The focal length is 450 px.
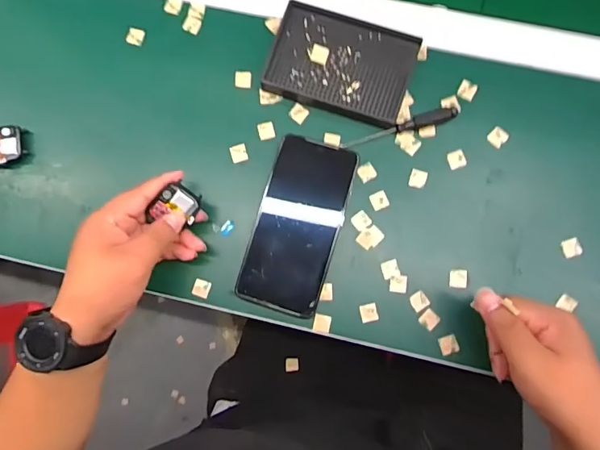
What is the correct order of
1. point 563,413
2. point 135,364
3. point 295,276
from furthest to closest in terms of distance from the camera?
point 135,364
point 295,276
point 563,413

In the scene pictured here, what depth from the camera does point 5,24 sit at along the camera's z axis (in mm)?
477

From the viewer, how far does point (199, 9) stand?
0.469 metres

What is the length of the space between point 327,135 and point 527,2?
1125 mm

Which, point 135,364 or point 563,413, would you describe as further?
point 135,364

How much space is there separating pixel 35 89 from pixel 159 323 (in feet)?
2.605

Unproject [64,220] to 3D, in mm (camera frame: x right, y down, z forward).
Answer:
(-234, -4, 449)

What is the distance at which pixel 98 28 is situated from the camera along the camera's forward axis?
1.547 ft

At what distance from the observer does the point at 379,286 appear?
0.426m

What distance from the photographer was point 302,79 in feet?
1.440

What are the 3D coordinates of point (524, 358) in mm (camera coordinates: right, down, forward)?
(167, 99, 334)

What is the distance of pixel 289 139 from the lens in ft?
1.422

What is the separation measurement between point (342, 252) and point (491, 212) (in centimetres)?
14.9

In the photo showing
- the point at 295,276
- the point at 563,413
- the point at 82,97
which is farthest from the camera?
the point at 82,97

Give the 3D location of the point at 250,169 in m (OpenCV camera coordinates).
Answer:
(-0.049, -0.055, 0.445)

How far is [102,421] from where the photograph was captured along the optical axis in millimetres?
1095

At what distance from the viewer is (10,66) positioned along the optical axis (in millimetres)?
475

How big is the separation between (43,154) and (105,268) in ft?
0.608

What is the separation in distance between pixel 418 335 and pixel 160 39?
1.292 feet

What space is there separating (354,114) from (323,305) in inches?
7.38

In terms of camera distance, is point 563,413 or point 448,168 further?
point 448,168

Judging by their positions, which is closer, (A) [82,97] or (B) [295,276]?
(B) [295,276]

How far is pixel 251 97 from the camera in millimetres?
454
